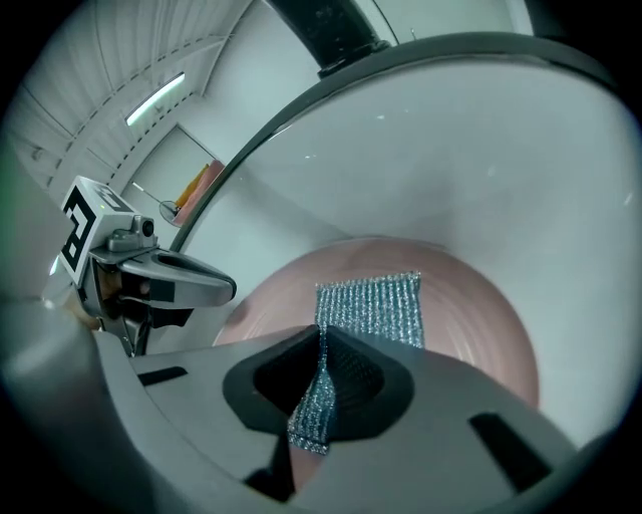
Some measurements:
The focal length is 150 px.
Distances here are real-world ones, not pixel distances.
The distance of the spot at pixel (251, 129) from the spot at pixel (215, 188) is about 4572 millimetres.
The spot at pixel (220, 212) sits 207 millimetres from the camera.
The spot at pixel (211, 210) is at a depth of 201 millimetres.
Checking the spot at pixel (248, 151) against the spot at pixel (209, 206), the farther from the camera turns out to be the spot at pixel (209, 206).
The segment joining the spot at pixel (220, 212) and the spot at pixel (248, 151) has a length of 102 millimetres.
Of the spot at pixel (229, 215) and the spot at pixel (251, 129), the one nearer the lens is the spot at pixel (229, 215).
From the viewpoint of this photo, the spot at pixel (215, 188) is 194 millimetres away.
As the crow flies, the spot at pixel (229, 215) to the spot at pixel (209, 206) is 37 millimetres.
